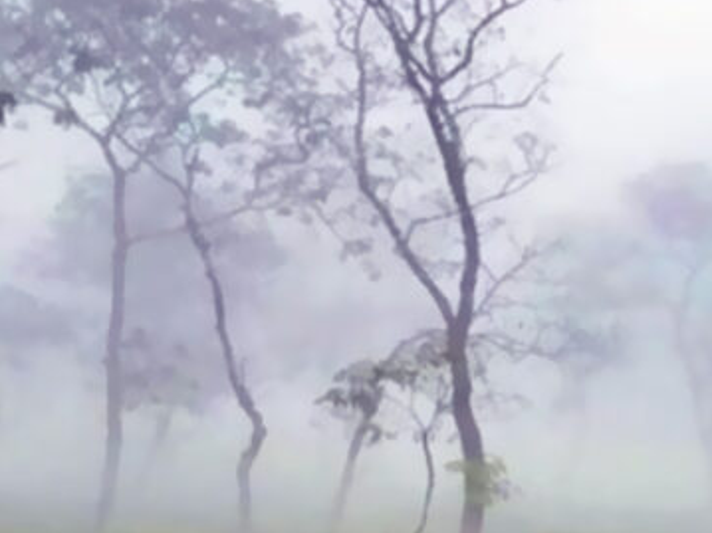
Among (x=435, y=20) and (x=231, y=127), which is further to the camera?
(x=231, y=127)

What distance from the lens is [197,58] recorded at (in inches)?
1876

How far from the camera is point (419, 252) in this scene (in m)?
45.7

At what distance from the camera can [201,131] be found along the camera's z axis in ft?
160

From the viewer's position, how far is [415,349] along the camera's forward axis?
37.2m

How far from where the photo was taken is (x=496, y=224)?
4326 cm

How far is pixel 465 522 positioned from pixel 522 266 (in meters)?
8.59

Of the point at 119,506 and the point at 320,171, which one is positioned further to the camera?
the point at 119,506

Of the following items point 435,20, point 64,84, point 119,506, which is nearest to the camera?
point 435,20

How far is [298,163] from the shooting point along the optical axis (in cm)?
4691

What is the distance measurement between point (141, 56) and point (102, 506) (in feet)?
50.0

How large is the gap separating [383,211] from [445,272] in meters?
3.66

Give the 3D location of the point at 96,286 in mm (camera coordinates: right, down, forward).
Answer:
(-13873, 1057, 76376)

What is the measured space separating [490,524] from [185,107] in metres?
28.5

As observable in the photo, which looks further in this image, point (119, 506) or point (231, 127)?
point (119, 506)

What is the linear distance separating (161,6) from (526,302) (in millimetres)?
15283

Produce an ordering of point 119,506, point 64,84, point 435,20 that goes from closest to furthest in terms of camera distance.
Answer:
point 435,20 → point 64,84 → point 119,506

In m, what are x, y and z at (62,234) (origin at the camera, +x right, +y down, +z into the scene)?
(-15.20, -1.65, 74.09)

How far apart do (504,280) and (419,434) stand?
6.05 meters

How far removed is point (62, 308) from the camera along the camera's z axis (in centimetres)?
7633

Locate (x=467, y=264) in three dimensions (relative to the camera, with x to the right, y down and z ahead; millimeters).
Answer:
(2809, -51, 36029)

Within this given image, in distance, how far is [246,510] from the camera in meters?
48.6

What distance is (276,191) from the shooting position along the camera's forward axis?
49.2 metres
